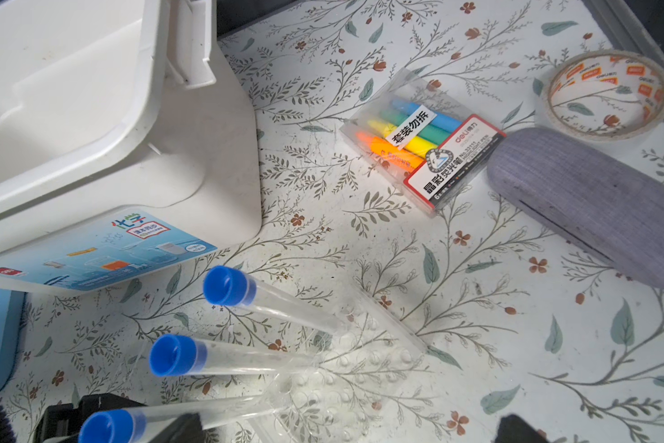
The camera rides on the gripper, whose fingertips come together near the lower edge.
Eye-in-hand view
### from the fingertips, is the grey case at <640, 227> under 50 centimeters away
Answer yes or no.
Yes.

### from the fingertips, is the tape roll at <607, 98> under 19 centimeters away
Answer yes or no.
No.

